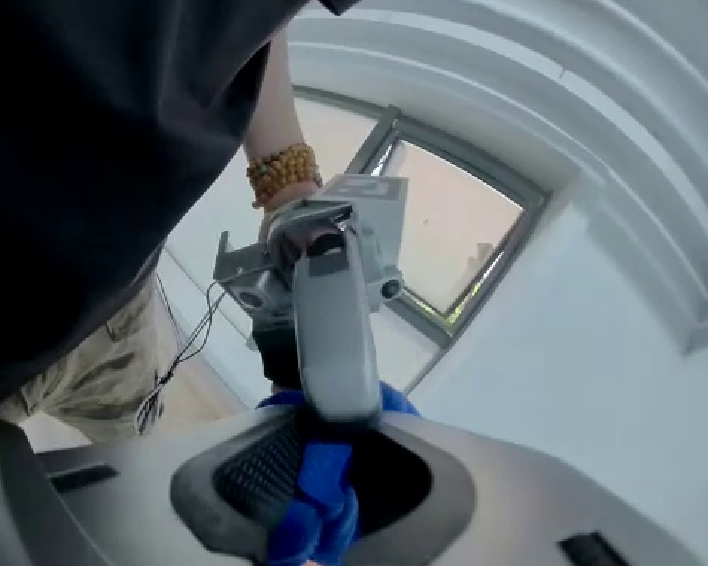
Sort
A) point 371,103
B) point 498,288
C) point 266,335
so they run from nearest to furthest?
point 266,335, point 498,288, point 371,103

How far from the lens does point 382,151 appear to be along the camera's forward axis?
1230 mm

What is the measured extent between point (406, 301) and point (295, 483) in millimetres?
1115

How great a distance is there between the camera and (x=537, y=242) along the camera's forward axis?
0.97 metres

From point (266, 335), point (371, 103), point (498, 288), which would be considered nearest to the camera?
point (266, 335)

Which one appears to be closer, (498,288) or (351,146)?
(498,288)

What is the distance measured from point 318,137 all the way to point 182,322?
66.80 inches

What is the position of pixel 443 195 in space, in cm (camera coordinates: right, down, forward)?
(48.9, -47.4, 116.4)

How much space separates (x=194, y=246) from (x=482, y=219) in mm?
1999

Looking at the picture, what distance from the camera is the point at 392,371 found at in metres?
1.14

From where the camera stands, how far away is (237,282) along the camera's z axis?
13.8cm

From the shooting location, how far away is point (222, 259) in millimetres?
146

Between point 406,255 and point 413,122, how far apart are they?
80.1 centimetres

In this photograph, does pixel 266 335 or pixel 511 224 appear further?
pixel 511 224

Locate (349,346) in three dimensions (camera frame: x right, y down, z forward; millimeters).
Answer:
(-1, 21, 72)

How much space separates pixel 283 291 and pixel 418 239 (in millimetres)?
1136

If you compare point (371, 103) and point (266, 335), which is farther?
point (371, 103)

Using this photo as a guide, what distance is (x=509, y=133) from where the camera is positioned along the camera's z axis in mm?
896

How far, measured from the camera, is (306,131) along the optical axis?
4.664ft

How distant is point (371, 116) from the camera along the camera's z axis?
1.30 metres

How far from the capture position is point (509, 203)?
3.525 feet

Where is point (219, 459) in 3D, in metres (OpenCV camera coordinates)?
(-0.036, 0.048, 0.044)

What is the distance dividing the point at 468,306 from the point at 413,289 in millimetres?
293
